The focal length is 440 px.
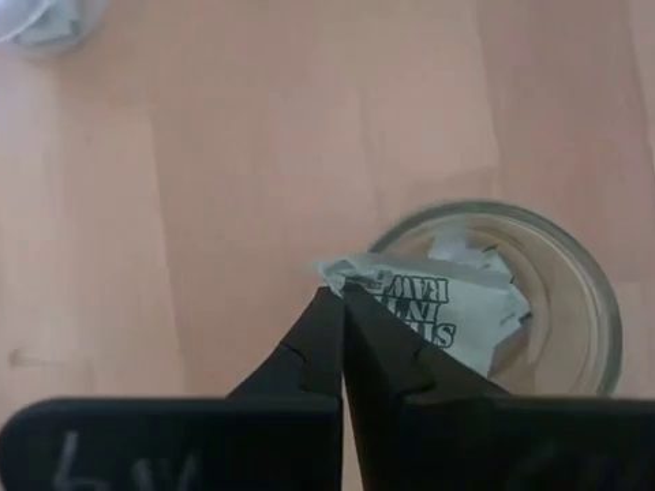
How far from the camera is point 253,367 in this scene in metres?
0.184

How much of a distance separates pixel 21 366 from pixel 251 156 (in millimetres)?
153

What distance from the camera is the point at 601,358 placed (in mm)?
129

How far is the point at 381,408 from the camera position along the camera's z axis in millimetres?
68

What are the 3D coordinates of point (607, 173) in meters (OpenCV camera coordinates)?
(0.098, -0.025, 0.163)

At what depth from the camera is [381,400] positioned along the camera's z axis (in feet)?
0.222

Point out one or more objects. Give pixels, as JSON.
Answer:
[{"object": "small clear glass cup", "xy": [564, 295]}]

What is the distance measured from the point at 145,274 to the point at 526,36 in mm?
180

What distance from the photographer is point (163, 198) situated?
0.192 meters

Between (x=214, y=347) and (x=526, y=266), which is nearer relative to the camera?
(x=526, y=266)

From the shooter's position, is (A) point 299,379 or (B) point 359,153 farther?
(B) point 359,153

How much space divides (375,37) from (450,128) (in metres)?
0.047

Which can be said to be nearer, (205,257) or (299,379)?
(299,379)

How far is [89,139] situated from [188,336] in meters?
0.103

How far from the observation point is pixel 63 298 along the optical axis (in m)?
0.200

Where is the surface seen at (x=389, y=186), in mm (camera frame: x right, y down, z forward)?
(24, -23, 176)

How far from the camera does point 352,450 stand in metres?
0.176

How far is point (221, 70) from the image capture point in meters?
0.188
